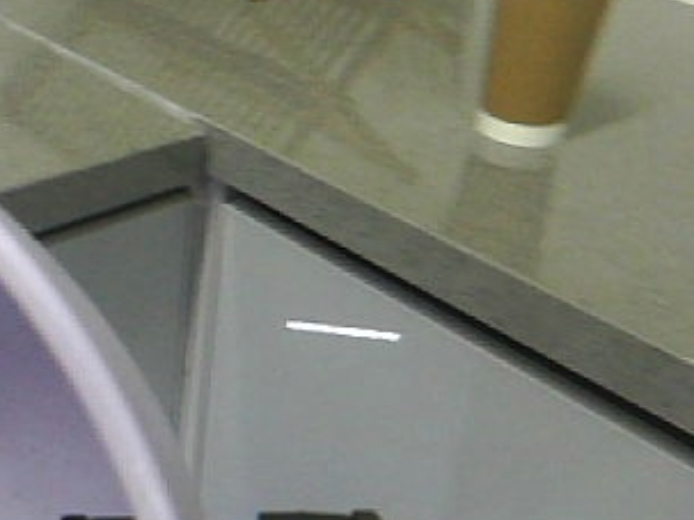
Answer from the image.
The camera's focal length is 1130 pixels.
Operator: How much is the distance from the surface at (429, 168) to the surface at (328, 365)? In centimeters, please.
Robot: 15.9 cm.
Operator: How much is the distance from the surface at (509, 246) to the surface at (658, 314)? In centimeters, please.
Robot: 9.9 cm.
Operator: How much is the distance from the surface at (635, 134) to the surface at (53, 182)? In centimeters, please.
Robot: 44.0 cm.
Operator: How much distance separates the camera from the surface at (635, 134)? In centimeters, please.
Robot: 89.4 cm.
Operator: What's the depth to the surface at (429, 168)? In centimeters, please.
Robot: 80.0 cm.
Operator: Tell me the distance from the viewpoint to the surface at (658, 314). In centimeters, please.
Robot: 66.2 cm.
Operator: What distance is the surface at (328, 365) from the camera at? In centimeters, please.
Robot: 82.8 cm.
